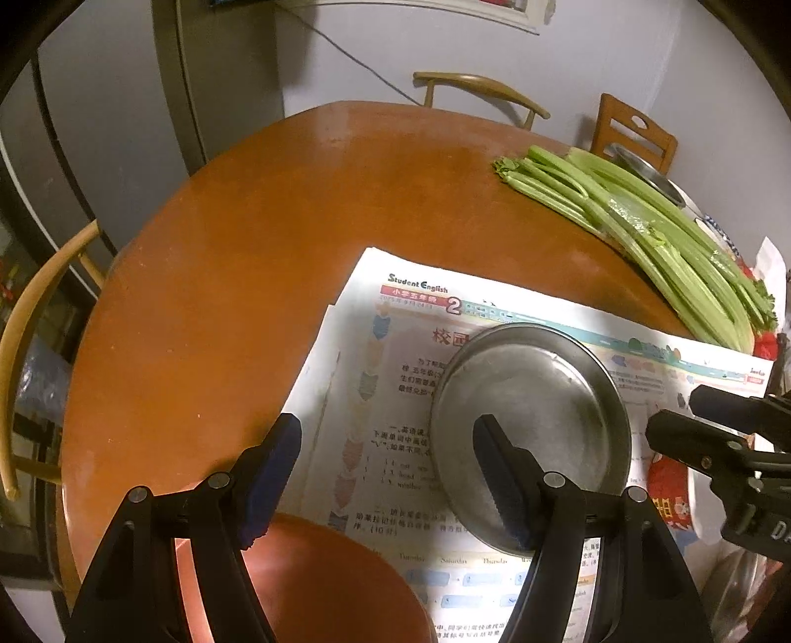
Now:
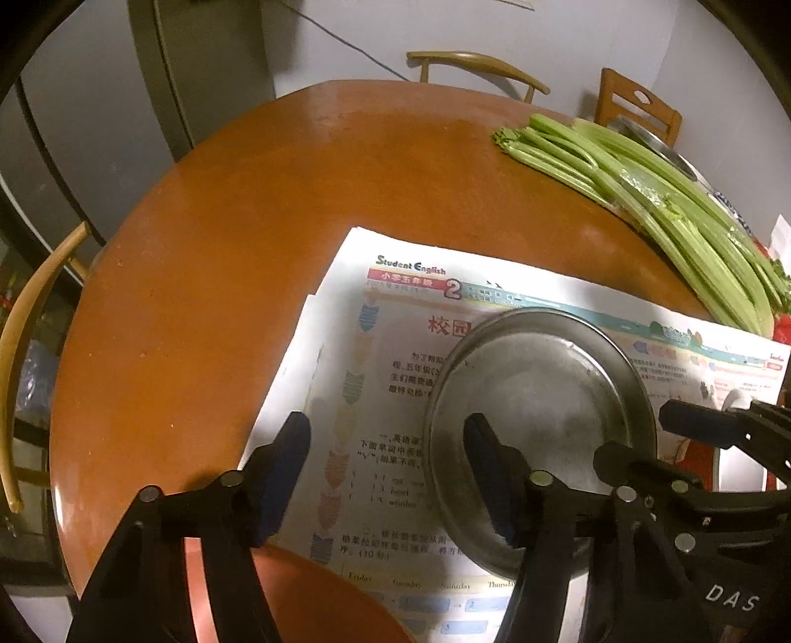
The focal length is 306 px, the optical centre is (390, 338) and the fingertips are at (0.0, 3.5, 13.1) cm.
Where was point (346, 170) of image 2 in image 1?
[354, 194]
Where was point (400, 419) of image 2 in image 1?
[407, 414]
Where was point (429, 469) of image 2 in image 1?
[433, 457]
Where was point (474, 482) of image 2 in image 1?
[481, 474]
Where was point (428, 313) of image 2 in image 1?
[432, 325]
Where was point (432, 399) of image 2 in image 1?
[435, 397]
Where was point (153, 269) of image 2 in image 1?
[174, 276]
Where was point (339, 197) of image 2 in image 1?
[348, 219]
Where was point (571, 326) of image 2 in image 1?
[555, 340]
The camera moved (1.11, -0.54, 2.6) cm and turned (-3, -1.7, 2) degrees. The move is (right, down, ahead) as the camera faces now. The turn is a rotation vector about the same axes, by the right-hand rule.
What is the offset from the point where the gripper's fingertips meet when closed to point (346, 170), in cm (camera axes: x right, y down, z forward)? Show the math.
Same point in image 1: (354, 194)
Lens distortion: too large to triangulate
Estimated depth ≈ 22.9 cm
Right of the camera ≈ -3.7 cm
Down from the camera ≈ -14.2 cm
From the fingertips = (right, down, depth) - fingertips = (-3.7, -14.2, 22.9) - (0.0, 3.5, 13.1) = (-3.7, -17.7, 9.8) cm
Is that point where the fingertips would close? no
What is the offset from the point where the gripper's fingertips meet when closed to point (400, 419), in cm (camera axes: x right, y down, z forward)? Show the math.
Same point in image 1: (407, 414)
Lens distortion: small
Corrected for the turn = (407, 414) rotated by (3, 1.7, -2) degrees = (418, 397)
Parallax in y = 397 - 419 = -22 px
Pixels from centre = 397 - 338 = 59 px
Depth = (focal length · move down - pixels from centre · move ahead) / parallax = (306 · (-0.54) - 59 · 2.6) / (-22) = (-165.24 - 153.4) / (-22) = -318.64 / (-22) = 14.5 cm
Right of the camera ≈ 0.5 cm
Down from the camera ≈ 4.0 cm
From the fingertips = (right, down, depth) - fingertips = (0.5, 4.0, 14.5) - (0.0, 3.5, 13.1) = (0.5, 0.5, 1.4) cm
Is that point where the fingertips would close? maybe
